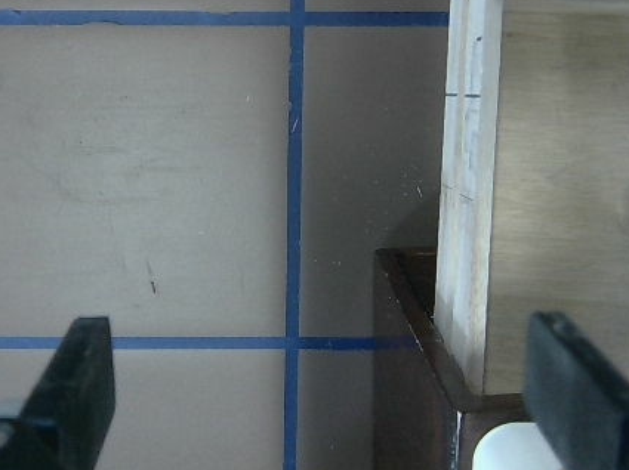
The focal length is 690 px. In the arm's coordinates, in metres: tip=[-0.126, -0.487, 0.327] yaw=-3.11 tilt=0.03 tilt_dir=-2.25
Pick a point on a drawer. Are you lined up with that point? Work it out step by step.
Drawer: at (474, 170)
Where the gripper would land: (287, 123)
Error right in the image ≈ 0.084 m
Error up in the image ≈ -0.002 m
Image right, in the arm's axes = (cos(yaw), sin(yaw)) = (cos(-3.11), sin(-3.11)) = (-1.000, -0.032)
Image up, in the arm's axes = (-sin(yaw), cos(yaw)) = (0.032, -1.000)
Move = error right × image right + error up × image up = 0.084 × (-1.000, -0.032) + (-0.002) × (0.032, -1.000) = (-0.084, -0.001) m
New position = tip + move = (-0.126, -0.487) + (-0.084, -0.001) = (-0.210, -0.488) m
Distance to move = √((-0.084)² + (-0.001)²) = 0.084 m
Lined up (within 0.02 m)? 0.084 ≥ 0.02, so no
